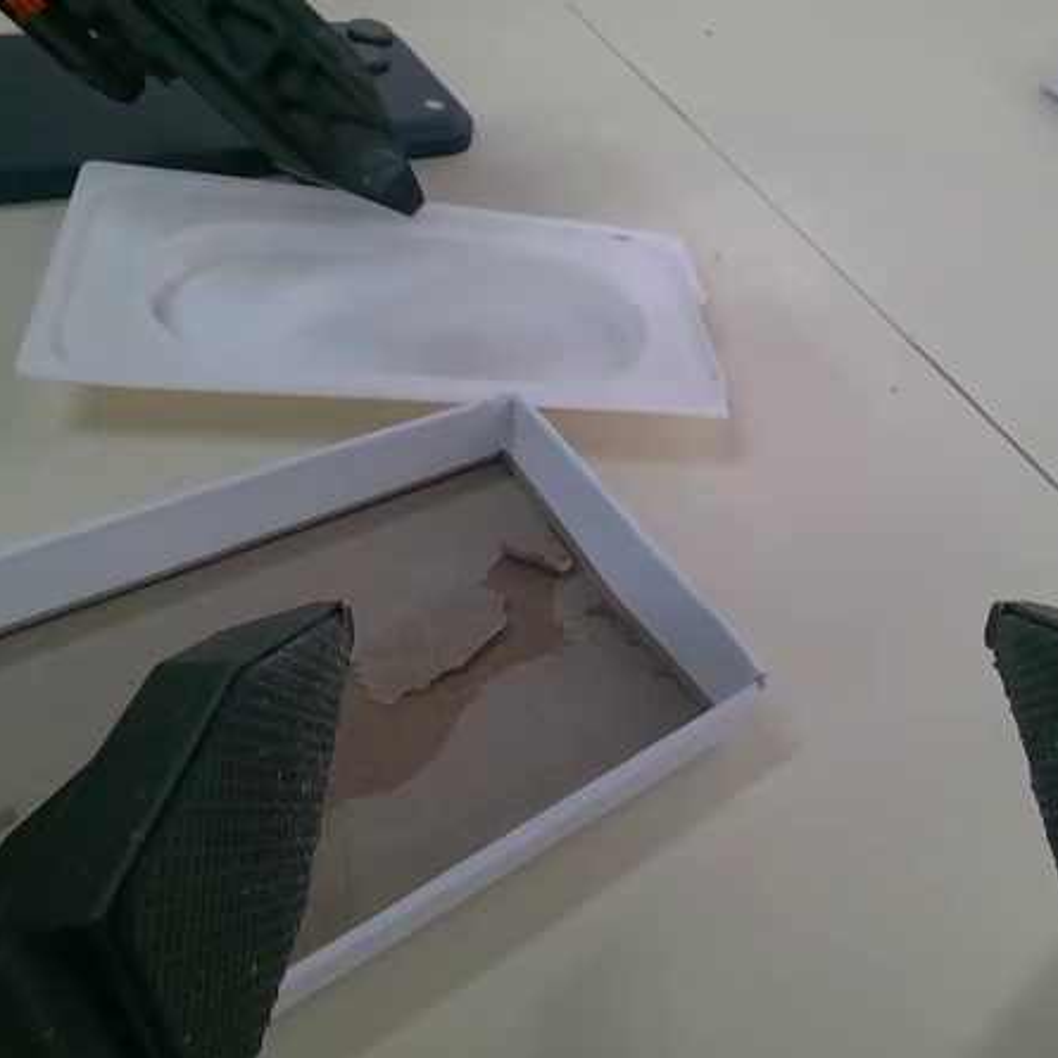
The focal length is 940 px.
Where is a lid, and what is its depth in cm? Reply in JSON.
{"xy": [186, 279], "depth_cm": 24.7}
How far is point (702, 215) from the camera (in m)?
0.338
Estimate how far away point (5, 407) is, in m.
0.212
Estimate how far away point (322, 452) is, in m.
0.207
